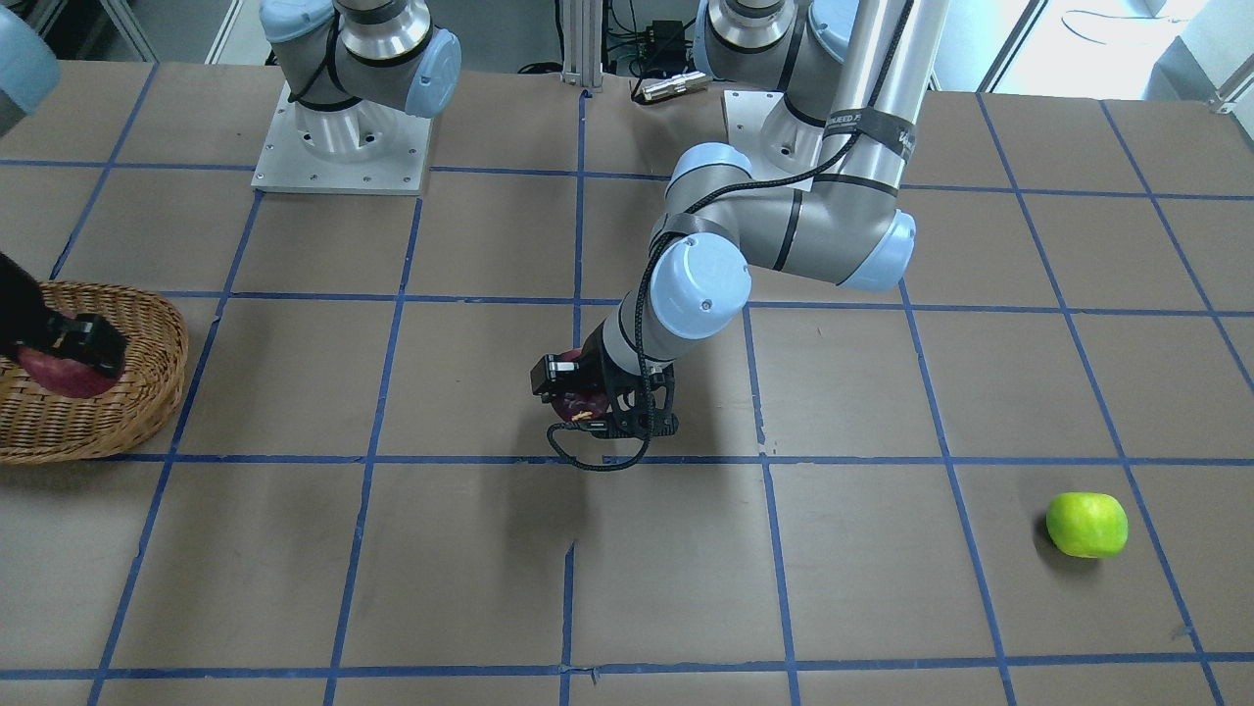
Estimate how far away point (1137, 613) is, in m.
0.794
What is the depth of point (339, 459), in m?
0.837
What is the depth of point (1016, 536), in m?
0.831
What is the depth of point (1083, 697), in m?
0.745
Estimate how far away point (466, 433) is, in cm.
86.4
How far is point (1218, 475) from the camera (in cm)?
88.4
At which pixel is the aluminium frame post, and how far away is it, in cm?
(581, 20), 108.9 cm
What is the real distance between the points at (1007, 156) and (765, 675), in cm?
94.2
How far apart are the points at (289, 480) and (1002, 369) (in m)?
0.946
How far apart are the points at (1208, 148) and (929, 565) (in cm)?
97.5
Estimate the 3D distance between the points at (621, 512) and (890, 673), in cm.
34.3
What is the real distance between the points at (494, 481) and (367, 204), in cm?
49.5
